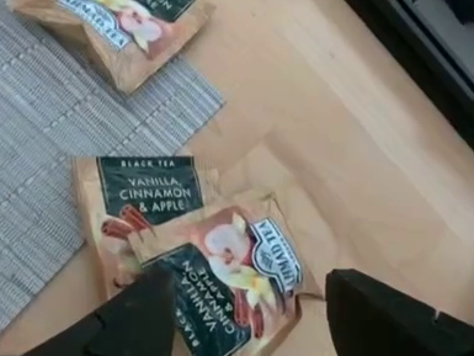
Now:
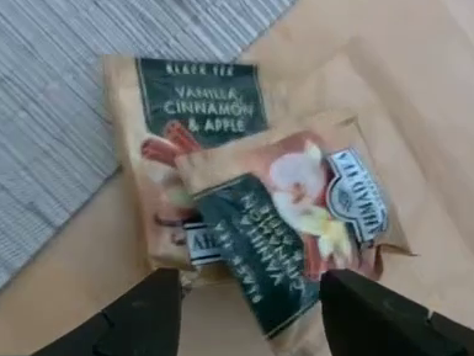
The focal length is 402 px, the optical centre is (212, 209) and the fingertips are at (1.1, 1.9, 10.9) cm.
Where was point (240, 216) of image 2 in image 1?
[181, 277]
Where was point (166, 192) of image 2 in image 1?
[122, 261]
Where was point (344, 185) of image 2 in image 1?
[265, 248]
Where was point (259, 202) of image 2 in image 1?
[197, 265]
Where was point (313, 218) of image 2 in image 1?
[242, 276]
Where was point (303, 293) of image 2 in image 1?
[234, 336]
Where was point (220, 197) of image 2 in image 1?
[166, 263]
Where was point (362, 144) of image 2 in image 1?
[279, 214]
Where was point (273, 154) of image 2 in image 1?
[208, 226]
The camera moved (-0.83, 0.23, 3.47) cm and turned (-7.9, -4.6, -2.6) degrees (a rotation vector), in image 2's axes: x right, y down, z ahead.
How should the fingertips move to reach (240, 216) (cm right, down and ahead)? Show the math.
In image 1: (181, 277)
Lens distortion: small
With the camera's turn undone = (181, 277) rotated by (7.9, 4.6, 2.6) degrees = (212, 220)
Disparity in x = 212 - 240 = -28 px
Pixels from centre = 212 - 212 = 0 px
Depth = (focal length * move right - pixels from centre * move ahead) / disparity = (402 * (-0.83) - 0 * 3.47) / (-28) = (-333.66 - 0) / (-28) = -333.66 / (-28) = 11.9 cm
Right of the camera = (x - centre x) * depth / focal length = (240 - 212) * 11.9 / 402 = 0.8 cm
Down from the camera = (y - centre y) * depth / focal length = (216 - 209) * 11.9 / 402 = 0.2 cm
Offset = (right, down, depth) - fingertips = (0.8, 0.2, 11.9) - (1.1, 1.9, 10.9) = (-0.3, -1.7, 1.0) cm
Would the fingertips close on that exact spot? maybe
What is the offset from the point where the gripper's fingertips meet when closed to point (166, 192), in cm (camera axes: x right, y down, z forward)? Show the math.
In image 1: (122, 261)
Lens distortion: small
With the camera's turn undone = (122, 261) rotated by (7.9, 4.6, 2.6) degrees = (155, 202)
Disparity in x = 155 - 166 = -11 px
Pixels from centre = 155 - 212 = -57 px
Depth = (focal length * move right - pixels from centre * move ahead) / disparity = (402 * (-0.83) - (-57) * 3.47) / (-11) = (-333.66 - (-197.79)) / (-11) = -135.87 / (-11) = 12.4 cm
Right of the camera = (x - centre x) * depth / focal length = (166 - 212) * 12.4 / 402 = -1.4 cm
Down from the camera = (y - centre y) * depth / focal length = (192 - 209) * 12.4 / 402 = -0.5 cm
Offset = (right, down, depth) - fingertips = (-1.4, -0.5, 12.4) - (1.1, 1.9, 10.9) = (-2.5, -2.4, 1.5) cm
Would the fingertips close on that exact spot? no
